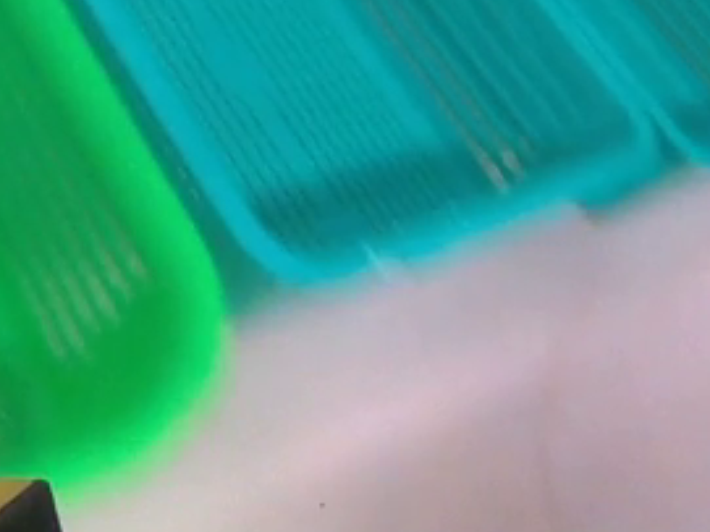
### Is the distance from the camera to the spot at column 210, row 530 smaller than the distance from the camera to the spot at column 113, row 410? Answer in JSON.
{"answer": false}

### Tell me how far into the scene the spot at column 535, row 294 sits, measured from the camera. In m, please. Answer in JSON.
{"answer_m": 0.568}

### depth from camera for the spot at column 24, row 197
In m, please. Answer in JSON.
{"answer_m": 0.410}

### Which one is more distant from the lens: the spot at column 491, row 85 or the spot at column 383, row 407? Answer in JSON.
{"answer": "spot at column 491, row 85"}

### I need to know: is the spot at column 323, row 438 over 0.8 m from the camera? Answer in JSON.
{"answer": false}

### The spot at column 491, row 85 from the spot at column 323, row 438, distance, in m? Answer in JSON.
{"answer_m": 0.226}

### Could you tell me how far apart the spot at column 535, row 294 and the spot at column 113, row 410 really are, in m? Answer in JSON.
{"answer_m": 0.282}

